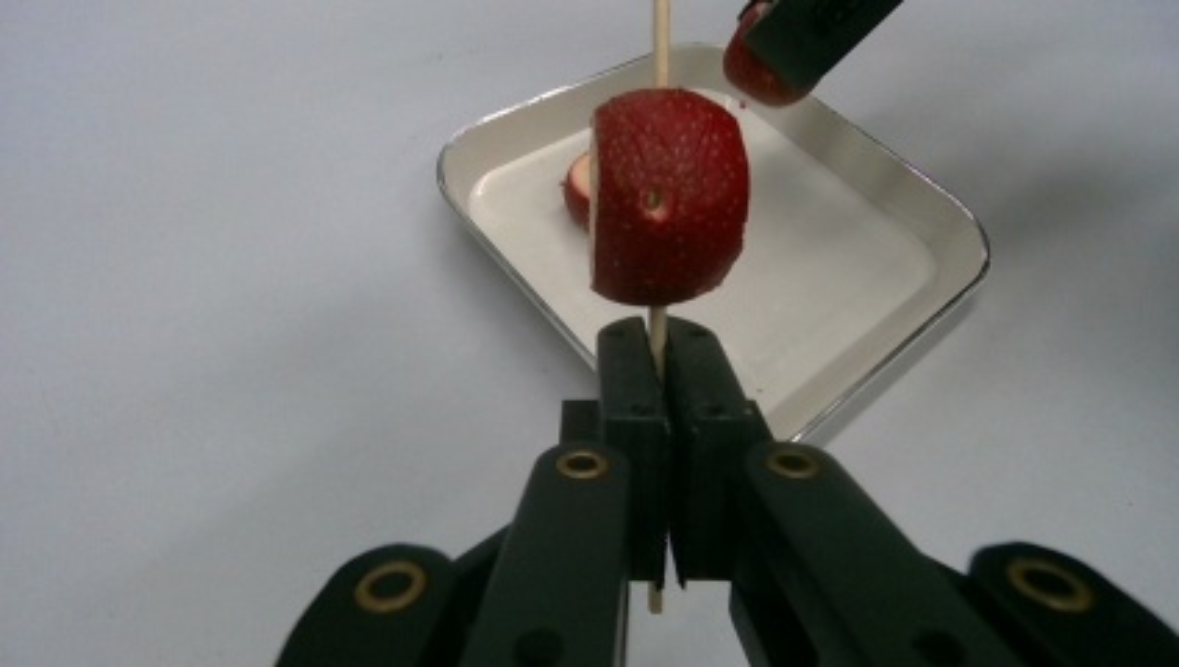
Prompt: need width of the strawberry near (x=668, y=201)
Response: Probably around 0.9 inches.

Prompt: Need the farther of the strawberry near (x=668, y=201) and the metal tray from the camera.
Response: The farther one is the metal tray.

